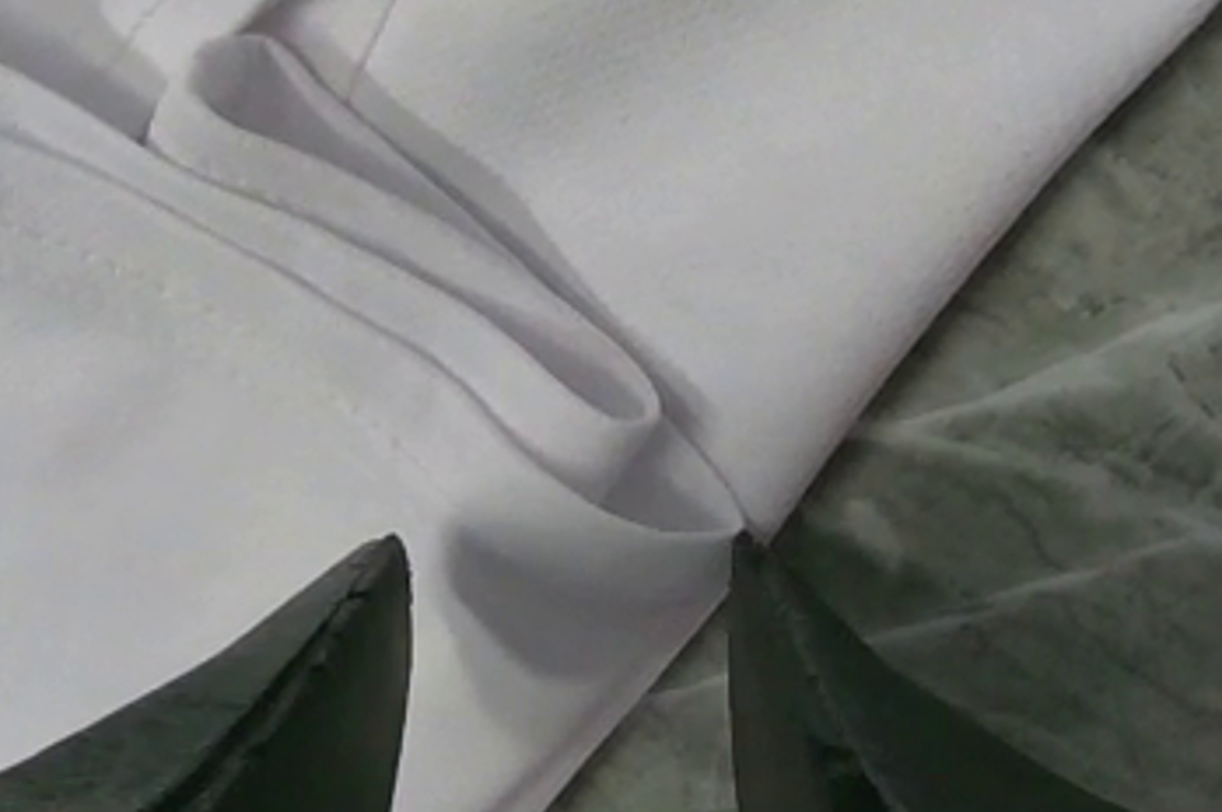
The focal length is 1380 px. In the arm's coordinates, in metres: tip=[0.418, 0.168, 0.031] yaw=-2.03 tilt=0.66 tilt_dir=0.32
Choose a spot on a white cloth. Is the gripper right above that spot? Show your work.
White cloth: pixel (166, 99)
Spot straight below the gripper: (577, 559)
Gap right in the image ≈ -0.051 m
Gap up in the image ≈ 0.046 m
Image right, in the arm's axes = (cos(yaw), sin(yaw)) = (cos(-2.03), sin(-2.03)) = (-0.443, -0.896)
Image up, in the arm's axes = (-sin(yaw), cos(yaw)) = (0.896, -0.443)
Move = gap right · image right + gap up · image up = -0.051 · (-0.443, -0.896) + 0.046 · (0.896, -0.443) = (0.064, 0.025) m
Goal = tip + move = (0.418, 0.168) + (0.064, 0.025) = (0.482, 0.193) m
Distance to move = √(0.064² + 0.025²) = 0.069 m
Lined up (within 0.02 m)? 0.069 ≥ 0.02, so no
